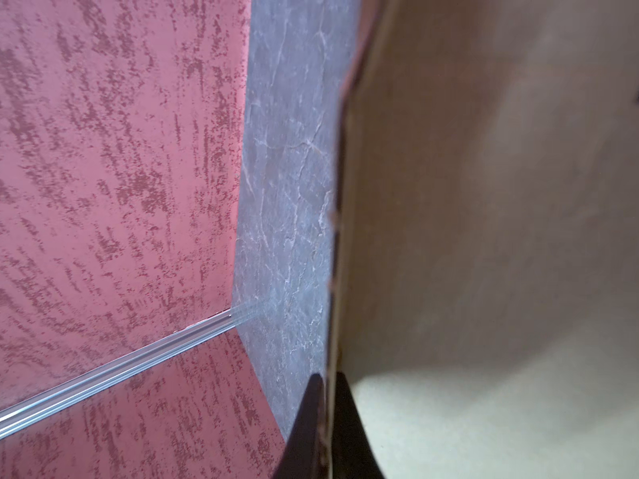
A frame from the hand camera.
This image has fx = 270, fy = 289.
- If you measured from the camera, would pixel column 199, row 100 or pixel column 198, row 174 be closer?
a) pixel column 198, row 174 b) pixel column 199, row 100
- b) pixel column 199, row 100
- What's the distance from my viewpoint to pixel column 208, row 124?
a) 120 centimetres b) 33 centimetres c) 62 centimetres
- b) 33 centimetres
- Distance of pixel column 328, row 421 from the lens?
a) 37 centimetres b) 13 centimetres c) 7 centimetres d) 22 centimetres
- c) 7 centimetres
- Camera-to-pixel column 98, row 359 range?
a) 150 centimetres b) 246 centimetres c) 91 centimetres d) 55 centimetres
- d) 55 centimetres
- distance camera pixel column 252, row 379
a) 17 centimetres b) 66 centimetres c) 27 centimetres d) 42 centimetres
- b) 66 centimetres
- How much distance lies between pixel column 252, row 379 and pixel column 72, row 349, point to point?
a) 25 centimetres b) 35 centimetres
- b) 35 centimetres
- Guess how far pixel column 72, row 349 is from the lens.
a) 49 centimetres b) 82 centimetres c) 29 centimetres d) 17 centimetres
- a) 49 centimetres
